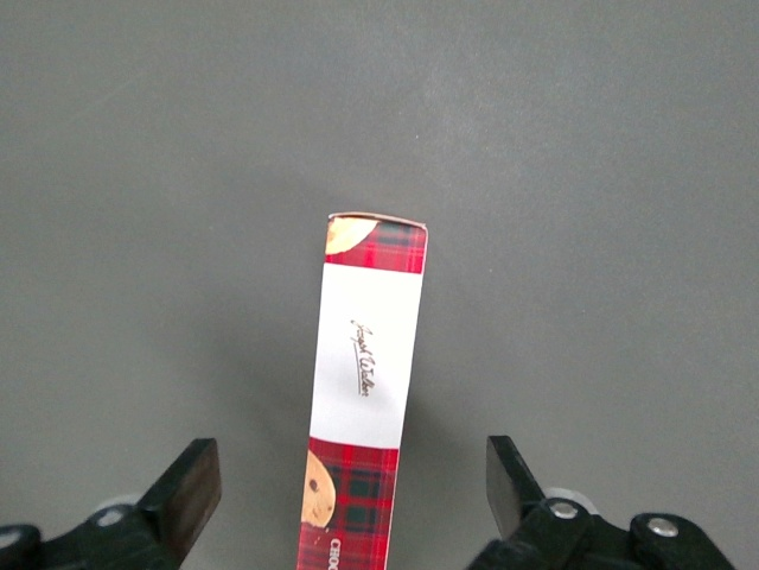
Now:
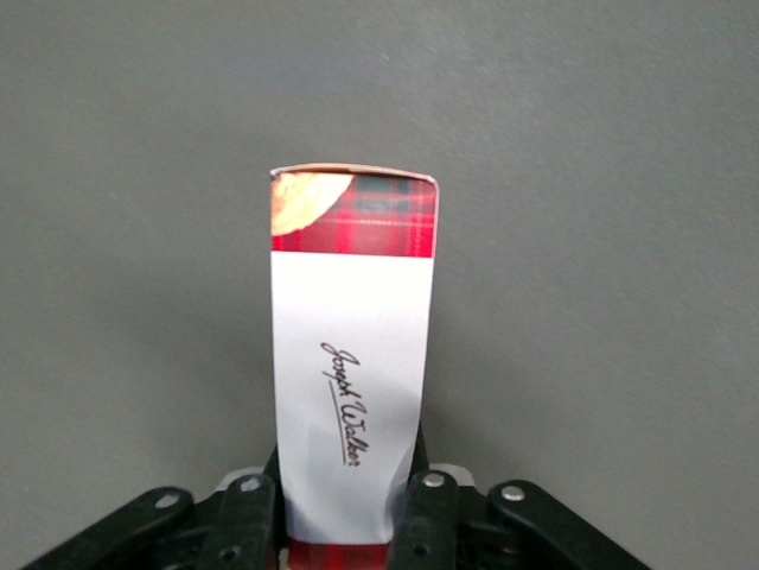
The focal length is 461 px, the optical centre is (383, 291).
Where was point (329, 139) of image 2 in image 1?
[374, 193]
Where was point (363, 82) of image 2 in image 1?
[400, 154]
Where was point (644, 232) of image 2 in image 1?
[600, 266]
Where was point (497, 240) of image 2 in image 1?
[494, 269]
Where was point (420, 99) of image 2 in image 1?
[441, 167]
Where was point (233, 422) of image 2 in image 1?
[292, 399]
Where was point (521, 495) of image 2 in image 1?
on the gripper
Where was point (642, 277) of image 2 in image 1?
[598, 299]
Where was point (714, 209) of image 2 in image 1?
[649, 252]
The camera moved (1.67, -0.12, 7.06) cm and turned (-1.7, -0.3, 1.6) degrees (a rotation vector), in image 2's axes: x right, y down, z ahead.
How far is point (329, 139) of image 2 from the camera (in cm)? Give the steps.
Same point in image 1: (374, 193)
Lens distortion: small
Without the rotation = (374, 193) rotated by (1.7, 0.3, -1.6) degrees = (373, 179)
Shift in x = 373 − 329 = 44 px
Pixels from centre = 373 − 383 = -10 px
Depth = (focal length × move right − pixels from centre × move ahead) / shift = (461 × 1.67 − (-10) × 7.06) / 44 = (769.87 − (-70.6)) / 44 = 840.47 / 44 = 19.1 cm
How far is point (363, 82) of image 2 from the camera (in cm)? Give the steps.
Same point in image 1: (400, 154)
Lens distortion: small
Without the rotation = (400, 154) rotated by (1.7, 0.3, -1.6) degrees = (399, 138)
Shift in y = 138 − 82 = 56 px
Pixels from centre = 138 − 291 = -153 px
Depth = (focal length × move down − pixels from centre × move ahead) / shift = (461 × (-0.12) − (-153) × 7.06) / 56 = (-55.32 − (-1080.18)) / 56 = 1024.86 / 56 = 18.3 cm
